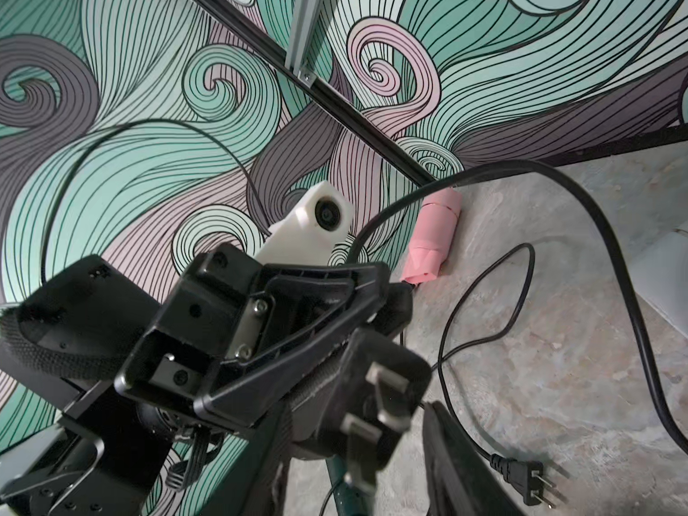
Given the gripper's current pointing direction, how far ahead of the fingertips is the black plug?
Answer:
75 millimetres.
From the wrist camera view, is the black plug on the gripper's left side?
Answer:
No.
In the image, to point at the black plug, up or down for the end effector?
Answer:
Down.
